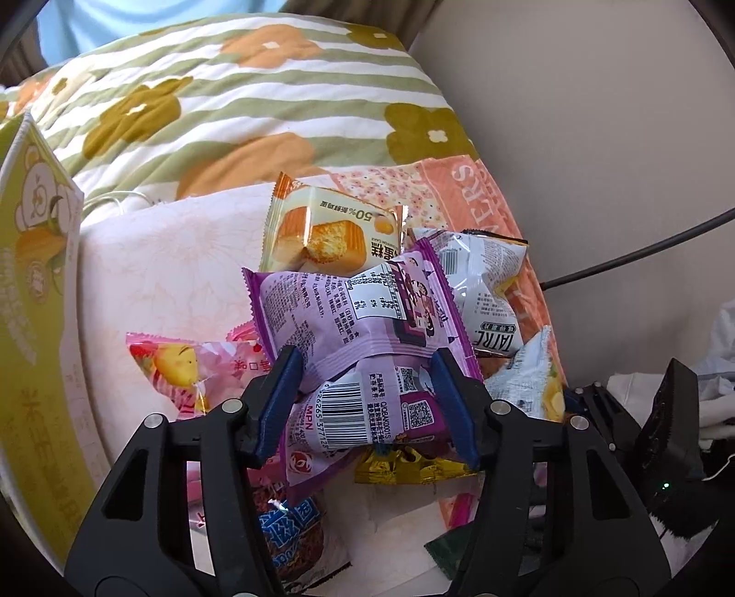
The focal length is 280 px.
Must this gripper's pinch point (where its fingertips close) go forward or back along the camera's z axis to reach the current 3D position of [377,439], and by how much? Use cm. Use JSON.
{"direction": "back", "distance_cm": 2.4}

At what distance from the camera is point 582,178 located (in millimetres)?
507

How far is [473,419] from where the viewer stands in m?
0.07

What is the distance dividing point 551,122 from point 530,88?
4.83 inches

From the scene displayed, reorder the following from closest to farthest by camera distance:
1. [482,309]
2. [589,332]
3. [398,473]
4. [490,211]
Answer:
[398,473]
[482,309]
[490,211]
[589,332]

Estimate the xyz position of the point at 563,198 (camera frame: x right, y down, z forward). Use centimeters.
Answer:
(49.2, -21.6, 56.8)

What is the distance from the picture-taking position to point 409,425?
11.1 cm

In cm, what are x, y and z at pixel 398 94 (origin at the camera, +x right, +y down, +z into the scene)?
(8.3, -53.4, 67.0)

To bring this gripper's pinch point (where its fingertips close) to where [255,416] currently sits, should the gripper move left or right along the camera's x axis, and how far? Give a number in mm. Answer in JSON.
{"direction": "left", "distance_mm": 34}

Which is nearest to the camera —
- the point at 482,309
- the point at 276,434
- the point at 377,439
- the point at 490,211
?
the point at 276,434

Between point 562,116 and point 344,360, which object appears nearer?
point 344,360

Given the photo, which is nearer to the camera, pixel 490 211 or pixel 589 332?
pixel 490 211

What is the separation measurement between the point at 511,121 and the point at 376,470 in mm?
843

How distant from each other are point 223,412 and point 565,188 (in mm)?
775

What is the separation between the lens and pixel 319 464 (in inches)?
4.37

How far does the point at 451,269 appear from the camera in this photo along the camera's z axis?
21.8 cm

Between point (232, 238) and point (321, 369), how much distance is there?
16.0 centimetres

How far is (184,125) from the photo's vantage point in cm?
42.0

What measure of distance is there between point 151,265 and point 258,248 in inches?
3.93

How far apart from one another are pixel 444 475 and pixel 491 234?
19.9cm

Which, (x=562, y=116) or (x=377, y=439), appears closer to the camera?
(x=377, y=439)

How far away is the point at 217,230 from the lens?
0.22 m

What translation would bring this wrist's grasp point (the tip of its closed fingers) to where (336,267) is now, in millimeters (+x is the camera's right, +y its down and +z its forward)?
(-21, -45, 56)

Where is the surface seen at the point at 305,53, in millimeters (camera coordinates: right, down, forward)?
(-188, -683, 621)

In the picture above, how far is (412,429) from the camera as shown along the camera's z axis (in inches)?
4.38

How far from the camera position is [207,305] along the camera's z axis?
199mm

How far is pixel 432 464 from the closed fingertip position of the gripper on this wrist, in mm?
103
